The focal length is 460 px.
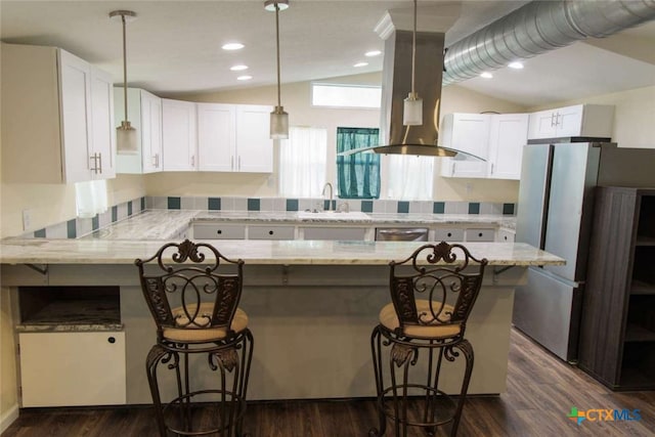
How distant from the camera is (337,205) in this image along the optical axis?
571 centimetres

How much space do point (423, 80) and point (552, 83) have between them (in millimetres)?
2316

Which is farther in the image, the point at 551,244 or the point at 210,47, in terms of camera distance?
the point at 551,244

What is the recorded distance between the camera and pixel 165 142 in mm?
4934

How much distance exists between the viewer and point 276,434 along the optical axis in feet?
8.35

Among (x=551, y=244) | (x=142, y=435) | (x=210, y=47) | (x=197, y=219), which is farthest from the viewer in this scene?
(x=197, y=219)

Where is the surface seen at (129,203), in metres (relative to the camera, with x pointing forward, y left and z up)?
(4.85, 2.11, 0.16)

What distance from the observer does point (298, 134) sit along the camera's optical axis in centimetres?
562

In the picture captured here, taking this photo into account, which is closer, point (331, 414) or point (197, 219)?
point (331, 414)

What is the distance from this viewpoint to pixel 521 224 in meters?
4.28

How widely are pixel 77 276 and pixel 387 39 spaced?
2528mm

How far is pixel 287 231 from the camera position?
5.05 m

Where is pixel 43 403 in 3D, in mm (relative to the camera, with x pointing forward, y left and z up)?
(2650, 1654, -1079)

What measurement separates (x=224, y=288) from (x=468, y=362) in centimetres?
124

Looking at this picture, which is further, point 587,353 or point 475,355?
point 587,353

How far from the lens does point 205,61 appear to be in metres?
3.62

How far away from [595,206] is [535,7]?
1.60 metres

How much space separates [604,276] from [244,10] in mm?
3059

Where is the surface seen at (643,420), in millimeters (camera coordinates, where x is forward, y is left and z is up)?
(2836, -1967, -1256)

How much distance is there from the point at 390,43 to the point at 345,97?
2.51 meters

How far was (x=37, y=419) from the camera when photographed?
2.62 m

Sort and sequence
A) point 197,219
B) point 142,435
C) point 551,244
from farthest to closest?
1. point 197,219
2. point 551,244
3. point 142,435

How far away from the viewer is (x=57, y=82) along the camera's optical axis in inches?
97.7
